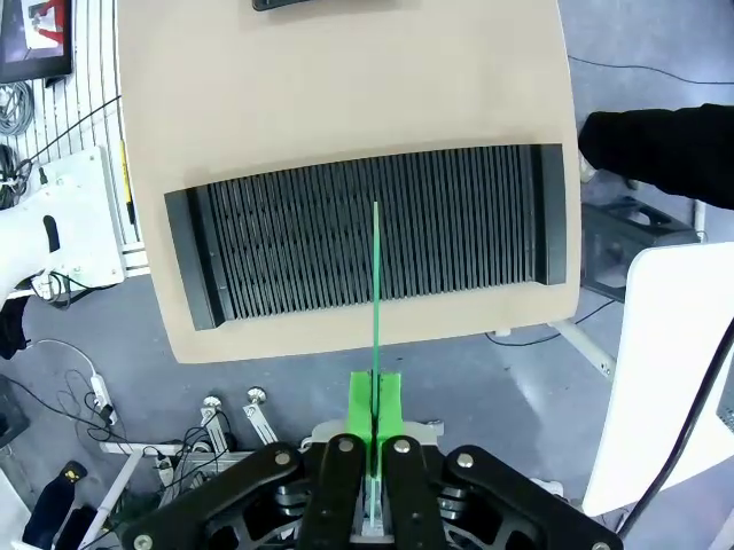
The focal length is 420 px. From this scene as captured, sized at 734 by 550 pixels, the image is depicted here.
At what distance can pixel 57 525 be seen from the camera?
1370mm

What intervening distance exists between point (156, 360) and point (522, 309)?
4.947 feet

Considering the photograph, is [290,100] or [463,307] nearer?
[290,100]

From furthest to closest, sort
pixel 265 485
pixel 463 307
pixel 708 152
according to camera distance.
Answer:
pixel 708 152, pixel 463 307, pixel 265 485

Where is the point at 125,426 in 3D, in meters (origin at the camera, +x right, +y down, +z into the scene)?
(-1.154, 0.678, 1.646)

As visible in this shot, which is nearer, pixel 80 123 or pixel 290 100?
pixel 290 100

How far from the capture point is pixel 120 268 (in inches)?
25.21

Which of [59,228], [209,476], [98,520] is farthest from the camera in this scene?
[209,476]

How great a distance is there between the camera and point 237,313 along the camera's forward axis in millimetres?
512

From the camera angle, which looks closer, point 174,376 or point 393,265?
point 393,265

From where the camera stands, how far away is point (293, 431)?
1.658 m

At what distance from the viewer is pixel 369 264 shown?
49.9 cm

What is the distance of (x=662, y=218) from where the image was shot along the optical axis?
1.153 m

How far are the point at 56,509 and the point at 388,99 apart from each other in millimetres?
2317

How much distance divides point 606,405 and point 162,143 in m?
2.035

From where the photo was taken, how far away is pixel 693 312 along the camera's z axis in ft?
1.887

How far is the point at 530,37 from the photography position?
43.6 cm

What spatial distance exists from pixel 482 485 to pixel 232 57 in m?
0.520

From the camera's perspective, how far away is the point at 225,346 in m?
0.551

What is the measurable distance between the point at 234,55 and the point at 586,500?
1.018 meters

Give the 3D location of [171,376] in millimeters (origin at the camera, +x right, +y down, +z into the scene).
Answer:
(-822, 384, 1565)

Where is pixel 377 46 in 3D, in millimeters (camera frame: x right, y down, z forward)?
(14, -291, 440)

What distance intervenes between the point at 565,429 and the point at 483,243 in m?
1.652
